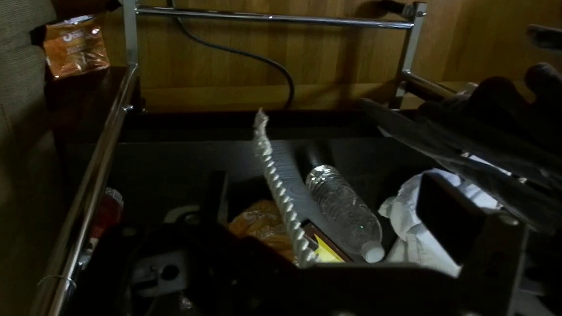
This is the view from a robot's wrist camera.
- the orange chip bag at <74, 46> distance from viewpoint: 82 cm
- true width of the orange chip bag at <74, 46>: 13 cm
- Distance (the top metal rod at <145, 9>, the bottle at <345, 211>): 60 cm
